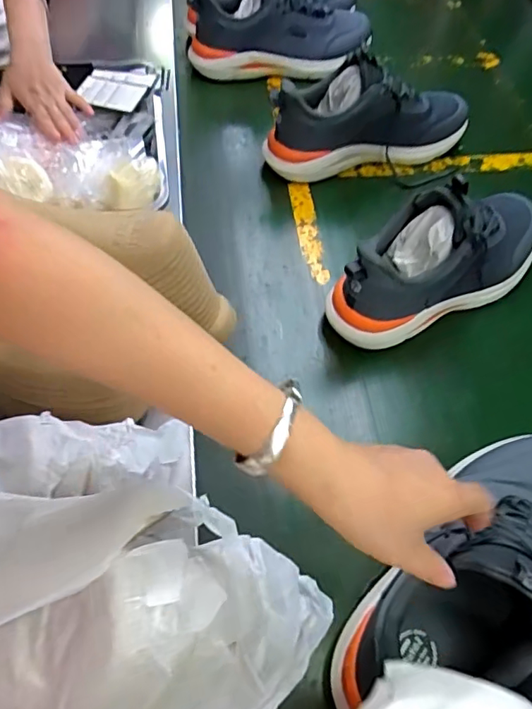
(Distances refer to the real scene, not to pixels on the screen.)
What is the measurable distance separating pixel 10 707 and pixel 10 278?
21.3 centimetres

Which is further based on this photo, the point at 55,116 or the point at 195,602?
the point at 55,116

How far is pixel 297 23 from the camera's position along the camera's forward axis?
903 millimetres

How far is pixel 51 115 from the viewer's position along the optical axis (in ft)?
2.32

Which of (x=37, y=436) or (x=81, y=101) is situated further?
(x=81, y=101)

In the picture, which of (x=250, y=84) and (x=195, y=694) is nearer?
(x=195, y=694)

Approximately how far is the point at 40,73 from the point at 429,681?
2.670 feet

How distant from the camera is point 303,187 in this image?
803mm

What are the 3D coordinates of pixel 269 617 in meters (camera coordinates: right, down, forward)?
(0.002, 0.172, 0.348)

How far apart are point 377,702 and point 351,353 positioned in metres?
0.45

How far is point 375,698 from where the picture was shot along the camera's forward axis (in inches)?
11.25

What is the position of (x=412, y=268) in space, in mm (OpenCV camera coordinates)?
(169, -99, 621)

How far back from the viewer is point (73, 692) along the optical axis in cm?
25.6

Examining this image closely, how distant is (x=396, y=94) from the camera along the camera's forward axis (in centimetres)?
76.0

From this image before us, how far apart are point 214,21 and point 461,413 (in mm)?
729

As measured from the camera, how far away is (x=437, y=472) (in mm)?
324

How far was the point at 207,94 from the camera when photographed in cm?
96.0

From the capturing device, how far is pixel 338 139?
0.76 meters

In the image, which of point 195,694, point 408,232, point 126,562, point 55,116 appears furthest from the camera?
point 55,116

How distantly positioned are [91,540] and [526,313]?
0.66 meters

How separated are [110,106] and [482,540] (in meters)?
0.71

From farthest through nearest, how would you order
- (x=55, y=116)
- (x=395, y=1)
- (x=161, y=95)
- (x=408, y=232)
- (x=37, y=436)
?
(x=395, y=1) → (x=161, y=95) → (x=55, y=116) → (x=408, y=232) → (x=37, y=436)

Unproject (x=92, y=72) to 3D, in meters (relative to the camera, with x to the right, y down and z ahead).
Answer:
(-0.258, -0.420, 0.784)
